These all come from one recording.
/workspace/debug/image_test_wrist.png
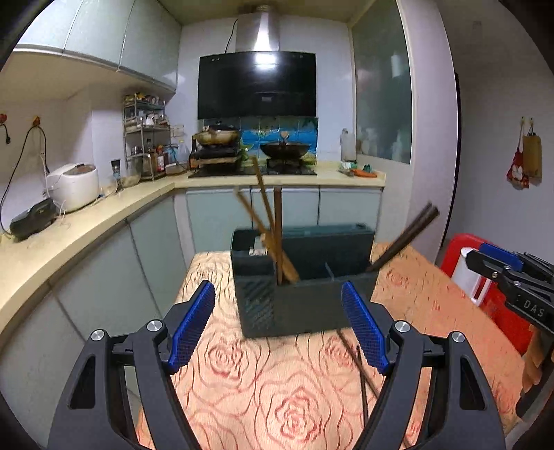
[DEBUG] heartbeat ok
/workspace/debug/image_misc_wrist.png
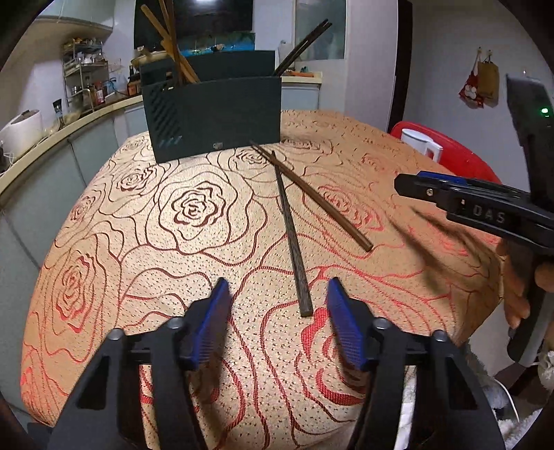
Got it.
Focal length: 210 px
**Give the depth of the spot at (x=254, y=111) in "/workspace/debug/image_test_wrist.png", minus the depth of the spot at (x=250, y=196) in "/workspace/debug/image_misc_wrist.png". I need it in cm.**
111.1 centimeters

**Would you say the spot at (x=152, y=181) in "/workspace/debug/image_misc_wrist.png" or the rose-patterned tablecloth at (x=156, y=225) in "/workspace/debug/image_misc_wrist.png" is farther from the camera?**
the spot at (x=152, y=181) in "/workspace/debug/image_misc_wrist.png"

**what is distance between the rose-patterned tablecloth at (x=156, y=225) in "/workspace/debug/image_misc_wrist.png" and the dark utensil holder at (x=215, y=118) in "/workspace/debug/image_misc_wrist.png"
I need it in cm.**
19.0 centimeters

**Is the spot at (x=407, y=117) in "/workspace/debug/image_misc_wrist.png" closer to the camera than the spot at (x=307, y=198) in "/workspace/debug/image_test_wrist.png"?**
no

